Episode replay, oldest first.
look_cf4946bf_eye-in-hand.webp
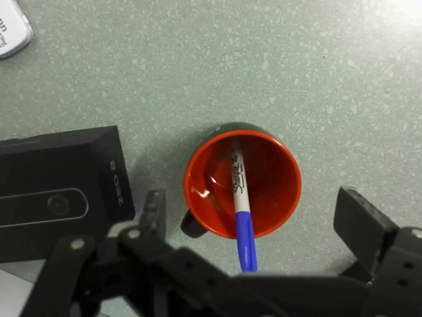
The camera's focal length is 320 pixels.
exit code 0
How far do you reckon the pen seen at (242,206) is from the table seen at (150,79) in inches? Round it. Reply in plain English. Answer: Around 6 inches, point to point.
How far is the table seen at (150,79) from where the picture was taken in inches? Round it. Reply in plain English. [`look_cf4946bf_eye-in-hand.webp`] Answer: It's about 12 inches away.
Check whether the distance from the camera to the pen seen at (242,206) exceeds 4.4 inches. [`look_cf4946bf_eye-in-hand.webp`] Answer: Yes.
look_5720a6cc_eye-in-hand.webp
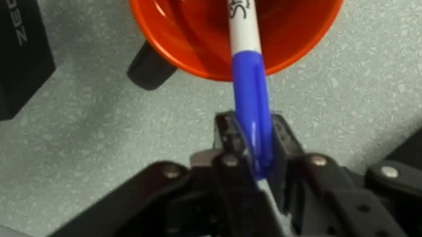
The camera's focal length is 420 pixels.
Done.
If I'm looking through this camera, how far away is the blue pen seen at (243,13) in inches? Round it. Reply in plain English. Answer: It's about 7 inches away.
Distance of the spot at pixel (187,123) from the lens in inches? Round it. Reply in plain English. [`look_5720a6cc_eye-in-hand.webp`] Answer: The depth is 11 inches.
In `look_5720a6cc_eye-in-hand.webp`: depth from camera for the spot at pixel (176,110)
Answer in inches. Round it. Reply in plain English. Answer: The depth is 11 inches.
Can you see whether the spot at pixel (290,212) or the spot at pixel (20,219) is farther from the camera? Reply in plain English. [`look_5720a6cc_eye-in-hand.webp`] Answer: The spot at pixel (20,219), it's more distant.
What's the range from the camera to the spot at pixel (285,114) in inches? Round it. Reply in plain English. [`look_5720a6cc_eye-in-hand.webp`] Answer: 11 inches or so.
